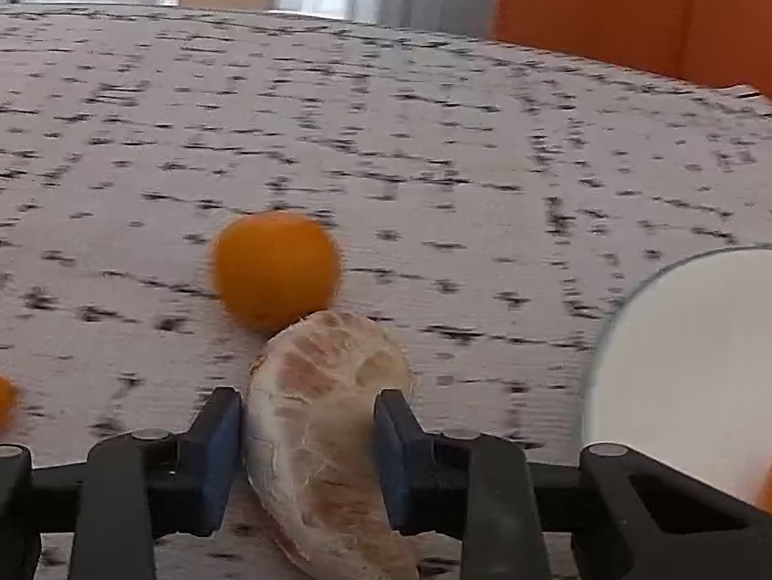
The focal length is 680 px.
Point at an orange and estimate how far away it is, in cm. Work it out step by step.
Pixel: (274, 263)
Edges: (218, 294), (331, 240)
Apparent span = sqrt((331 - 218)^2 + (294 - 240)^2) = 125 px
Physical span: about 3.6 cm
Distance = focal length * physical span / apparent span = 680 * 3.6 / 125 = 19.6 cm
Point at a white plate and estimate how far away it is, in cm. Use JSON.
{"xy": [740, 350], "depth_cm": 17.5}
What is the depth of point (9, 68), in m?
0.35
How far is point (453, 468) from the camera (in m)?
0.10
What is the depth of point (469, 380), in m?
0.19
